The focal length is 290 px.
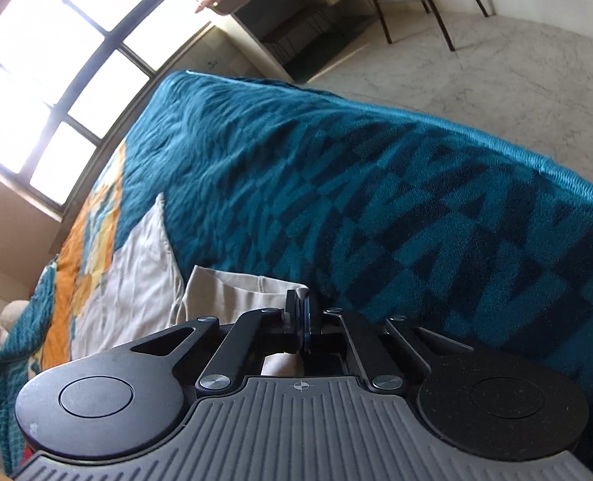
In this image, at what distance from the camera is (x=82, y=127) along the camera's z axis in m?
1.608

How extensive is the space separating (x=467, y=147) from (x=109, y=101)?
2315mm

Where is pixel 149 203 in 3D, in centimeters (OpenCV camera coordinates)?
(-27.7, -6.8, 49.7)

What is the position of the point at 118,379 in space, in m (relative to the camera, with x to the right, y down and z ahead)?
(-0.042, 0.033, 0.053)

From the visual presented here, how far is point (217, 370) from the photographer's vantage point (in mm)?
63

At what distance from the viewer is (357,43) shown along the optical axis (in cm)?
149.6

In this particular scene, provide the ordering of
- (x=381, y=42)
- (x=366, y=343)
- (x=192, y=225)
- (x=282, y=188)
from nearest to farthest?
(x=366, y=343)
(x=282, y=188)
(x=192, y=225)
(x=381, y=42)

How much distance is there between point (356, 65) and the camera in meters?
1.378

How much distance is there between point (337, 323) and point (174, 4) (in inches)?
92.68

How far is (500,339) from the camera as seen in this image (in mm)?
78

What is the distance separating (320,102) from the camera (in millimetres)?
251

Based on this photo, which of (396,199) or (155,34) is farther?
(155,34)

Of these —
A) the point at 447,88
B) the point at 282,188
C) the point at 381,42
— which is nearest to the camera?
the point at 282,188

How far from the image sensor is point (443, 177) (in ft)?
0.407

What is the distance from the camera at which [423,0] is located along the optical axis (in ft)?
3.748

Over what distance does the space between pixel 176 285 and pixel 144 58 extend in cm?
209.5

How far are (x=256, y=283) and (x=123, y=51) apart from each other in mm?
2196

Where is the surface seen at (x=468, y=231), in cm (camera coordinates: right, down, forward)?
(6.9, -0.3, 10.2)

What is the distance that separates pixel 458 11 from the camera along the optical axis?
1.079m

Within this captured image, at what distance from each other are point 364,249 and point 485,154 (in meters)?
0.081

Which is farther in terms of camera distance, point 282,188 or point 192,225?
point 192,225

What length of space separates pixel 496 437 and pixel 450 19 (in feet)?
6.023

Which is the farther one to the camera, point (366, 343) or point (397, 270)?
point (397, 270)
